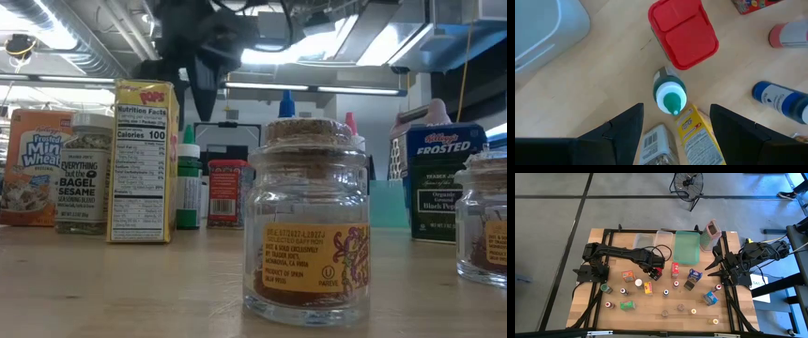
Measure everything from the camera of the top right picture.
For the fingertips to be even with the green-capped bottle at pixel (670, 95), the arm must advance 20 millimeters.
